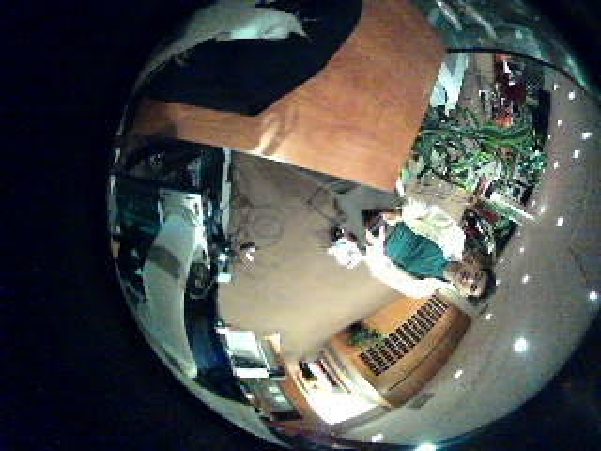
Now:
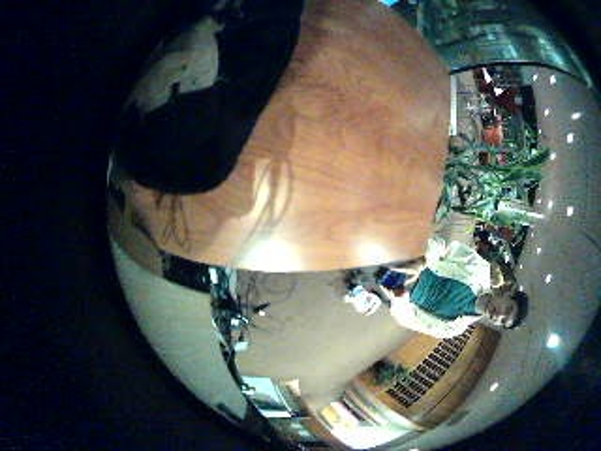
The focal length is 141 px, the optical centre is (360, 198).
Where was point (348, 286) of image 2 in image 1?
[332, 238]
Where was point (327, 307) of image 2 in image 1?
[311, 257]
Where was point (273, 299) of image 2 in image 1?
[260, 243]
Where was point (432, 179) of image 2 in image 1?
[407, 123]
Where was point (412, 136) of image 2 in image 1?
[389, 82]
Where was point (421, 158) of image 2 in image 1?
[397, 103]
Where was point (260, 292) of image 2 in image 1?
[249, 233]
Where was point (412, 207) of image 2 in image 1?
[383, 140]
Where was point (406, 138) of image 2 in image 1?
[383, 82]
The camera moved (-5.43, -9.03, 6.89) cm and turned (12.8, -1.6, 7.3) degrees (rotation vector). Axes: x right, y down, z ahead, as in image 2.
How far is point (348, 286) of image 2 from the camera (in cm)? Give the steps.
Same point in image 1: (332, 238)
Lens distortion: too large to triangulate
Depth ≈ 122.3 cm
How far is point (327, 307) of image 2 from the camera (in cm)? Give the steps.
Same point in image 1: (311, 257)
Lens distortion: too large to triangulate
Depth ≈ 113.0 cm
